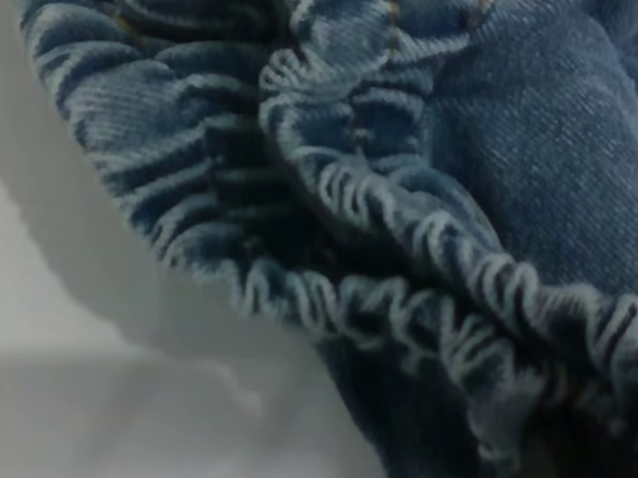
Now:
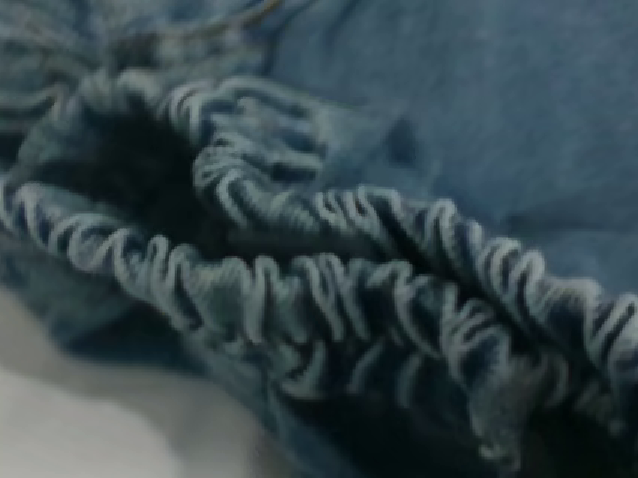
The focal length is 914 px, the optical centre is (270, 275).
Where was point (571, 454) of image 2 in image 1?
on the gripper
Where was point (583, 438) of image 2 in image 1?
on the gripper
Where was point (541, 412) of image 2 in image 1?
on the gripper
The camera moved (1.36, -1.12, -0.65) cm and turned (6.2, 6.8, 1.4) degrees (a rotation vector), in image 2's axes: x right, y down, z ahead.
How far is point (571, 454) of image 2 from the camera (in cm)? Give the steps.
Same point in image 1: it moves with the camera, so can't triangulate
Estimated depth ~ 11.1 cm
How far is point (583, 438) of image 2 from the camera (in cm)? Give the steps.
Same point in image 1: it moves with the camera, so can't triangulate
Estimated depth ~ 11.4 cm
